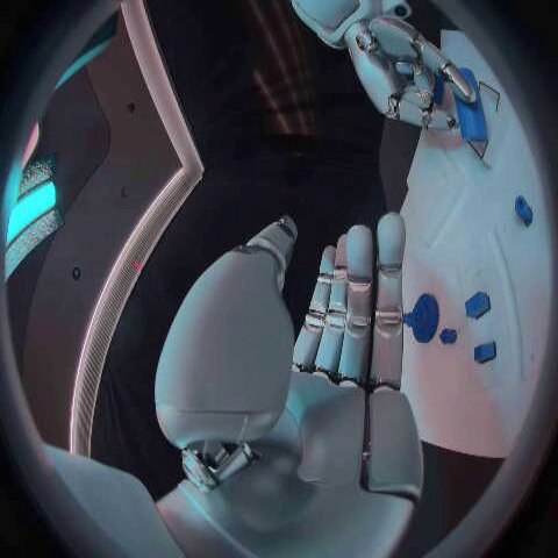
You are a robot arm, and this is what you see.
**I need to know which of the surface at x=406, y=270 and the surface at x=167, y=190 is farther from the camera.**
surface at x=167, y=190

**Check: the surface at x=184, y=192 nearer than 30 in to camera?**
No.

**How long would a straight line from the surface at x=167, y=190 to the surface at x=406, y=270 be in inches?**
67.9

